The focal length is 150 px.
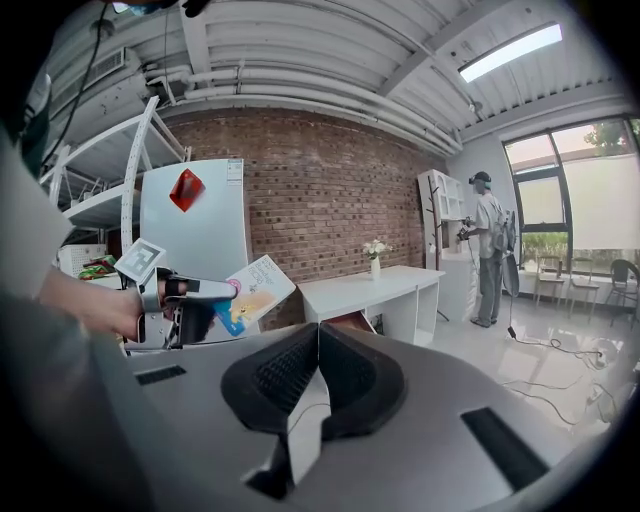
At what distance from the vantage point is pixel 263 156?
117.1cm

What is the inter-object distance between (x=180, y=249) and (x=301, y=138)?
4.620ft

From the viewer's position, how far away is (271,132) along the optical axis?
3.867 ft

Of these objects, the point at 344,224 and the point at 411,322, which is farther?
the point at 344,224

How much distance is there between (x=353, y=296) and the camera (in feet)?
3.100

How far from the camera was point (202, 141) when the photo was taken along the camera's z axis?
3.174 ft

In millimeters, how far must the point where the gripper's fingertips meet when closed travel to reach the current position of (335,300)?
843

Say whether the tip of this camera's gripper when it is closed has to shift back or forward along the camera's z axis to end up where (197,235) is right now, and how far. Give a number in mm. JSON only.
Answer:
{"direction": "forward", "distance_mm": 429}

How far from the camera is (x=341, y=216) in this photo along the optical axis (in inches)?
56.69

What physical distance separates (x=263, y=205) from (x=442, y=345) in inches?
84.04

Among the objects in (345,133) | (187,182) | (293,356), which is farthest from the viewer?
(345,133)

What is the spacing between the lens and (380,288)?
1030mm

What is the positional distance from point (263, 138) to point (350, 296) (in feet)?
5.038

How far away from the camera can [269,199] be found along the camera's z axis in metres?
1.210

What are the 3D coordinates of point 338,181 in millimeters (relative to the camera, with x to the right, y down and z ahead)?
(174, -705, 1421)

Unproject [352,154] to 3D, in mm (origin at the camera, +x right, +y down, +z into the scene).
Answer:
(345, -1071, 1473)

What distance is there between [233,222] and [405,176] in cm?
210.5

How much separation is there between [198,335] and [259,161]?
1396mm

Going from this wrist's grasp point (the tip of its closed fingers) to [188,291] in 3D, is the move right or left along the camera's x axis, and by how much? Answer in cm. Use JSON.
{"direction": "left", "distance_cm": 17.9}

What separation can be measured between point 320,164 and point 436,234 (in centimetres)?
141.6

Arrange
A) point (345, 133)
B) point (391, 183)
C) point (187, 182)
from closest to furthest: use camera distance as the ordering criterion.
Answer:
point (187, 182)
point (345, 133)
point (391, 183)

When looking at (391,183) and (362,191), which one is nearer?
(362,191)

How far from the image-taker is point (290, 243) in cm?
128.3

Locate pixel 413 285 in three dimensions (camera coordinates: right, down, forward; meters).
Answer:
(0.701, 0.251, 1.032)

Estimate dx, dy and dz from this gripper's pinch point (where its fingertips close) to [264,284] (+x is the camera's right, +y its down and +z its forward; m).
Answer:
(-0.092, 0.003, 0.146)

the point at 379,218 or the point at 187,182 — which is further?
the point at 379,218

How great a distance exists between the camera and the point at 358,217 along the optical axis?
4.938 ft
